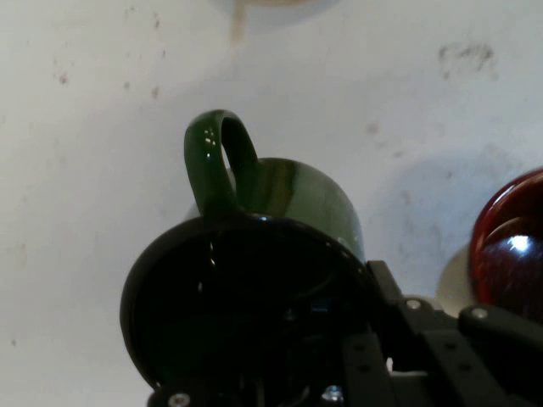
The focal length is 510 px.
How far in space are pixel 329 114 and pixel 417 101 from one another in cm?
6.3

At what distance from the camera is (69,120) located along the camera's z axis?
445 mm

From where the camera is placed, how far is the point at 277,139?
39.1 cm

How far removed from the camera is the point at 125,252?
405mm

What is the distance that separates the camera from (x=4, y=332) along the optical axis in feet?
1.379

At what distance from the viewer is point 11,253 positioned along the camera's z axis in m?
0.433

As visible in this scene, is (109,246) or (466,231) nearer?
(466,231)

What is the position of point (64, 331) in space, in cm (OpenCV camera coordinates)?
(-16.3, 10.1, 40.6)

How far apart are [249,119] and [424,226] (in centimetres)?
15.5

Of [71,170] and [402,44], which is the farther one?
[71,170]

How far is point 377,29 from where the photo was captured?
0.387m

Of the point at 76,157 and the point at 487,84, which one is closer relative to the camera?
the point at 487,84

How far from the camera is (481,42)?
362 millimetres

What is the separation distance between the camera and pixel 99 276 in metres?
0.407

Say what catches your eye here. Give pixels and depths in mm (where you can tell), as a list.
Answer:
- green mug [255,255]
- red mug [509,255]: 322 mm

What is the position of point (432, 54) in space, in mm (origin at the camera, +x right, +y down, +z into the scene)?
(115, -107, 371)

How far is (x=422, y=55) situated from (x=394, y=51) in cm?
2.1

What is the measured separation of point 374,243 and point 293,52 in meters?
0.163
